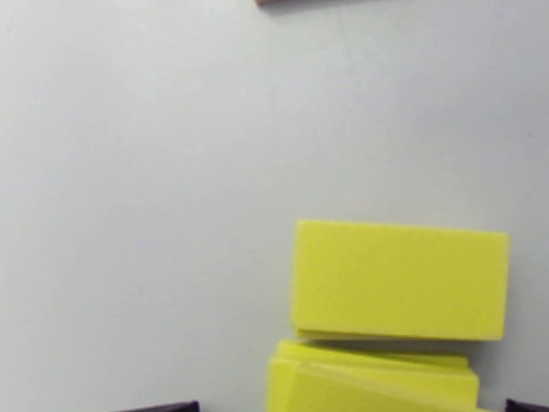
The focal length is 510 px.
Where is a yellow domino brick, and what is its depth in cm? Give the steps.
Position in the image: (387, 279)
Endpoints: (292, 278), (506, 287)
Apparent size = √((506 - 292)² + (287 - 278)²) = 214 px
True size ≈ 4.2 cm
Depth = focal length × true size / apparent size = 510 × 4.2 / 214 = 10.0 cm
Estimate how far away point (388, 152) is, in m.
0.11
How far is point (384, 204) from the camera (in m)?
0.11
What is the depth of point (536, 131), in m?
0.11
